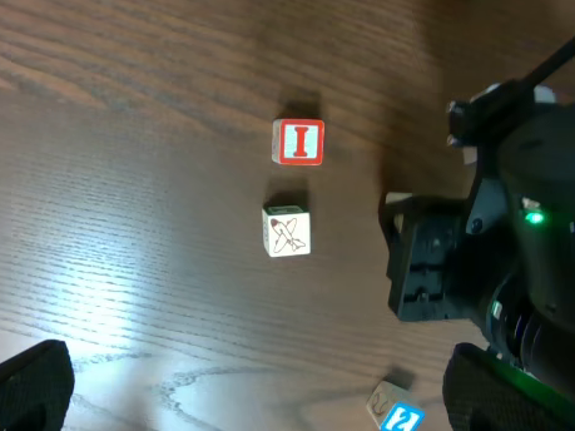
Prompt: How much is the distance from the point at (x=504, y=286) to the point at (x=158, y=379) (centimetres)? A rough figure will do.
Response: About 26 centimetres, straight-line.

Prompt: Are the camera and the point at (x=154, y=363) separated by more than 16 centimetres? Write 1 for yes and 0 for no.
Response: 1

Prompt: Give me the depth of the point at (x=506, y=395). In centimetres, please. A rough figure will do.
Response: Around 8 centimetres.

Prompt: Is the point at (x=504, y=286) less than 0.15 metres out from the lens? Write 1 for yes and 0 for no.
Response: 0

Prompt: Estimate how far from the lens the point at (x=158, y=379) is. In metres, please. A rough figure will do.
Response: Its depth is about 0.32 metres.

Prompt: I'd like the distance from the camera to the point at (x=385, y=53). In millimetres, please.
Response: I'd estimate 304 millimetres.

